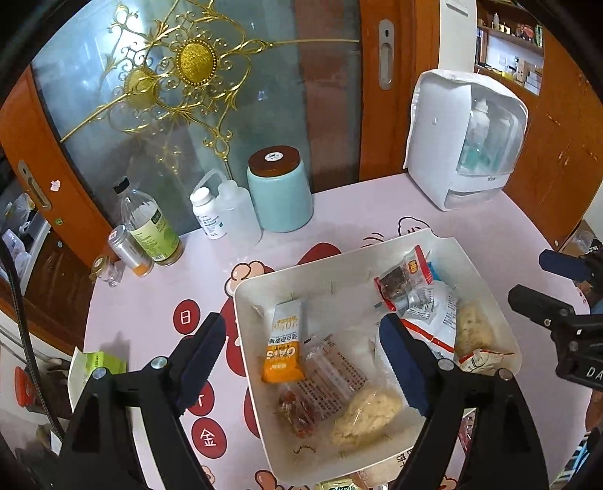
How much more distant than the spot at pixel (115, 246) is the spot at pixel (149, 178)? approximately 2.0 inches
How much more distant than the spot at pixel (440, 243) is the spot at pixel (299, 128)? approximately 4.3 inches
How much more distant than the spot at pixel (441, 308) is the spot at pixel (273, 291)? approximately 2.6 inches
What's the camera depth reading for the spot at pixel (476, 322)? approximately 9.3 inches
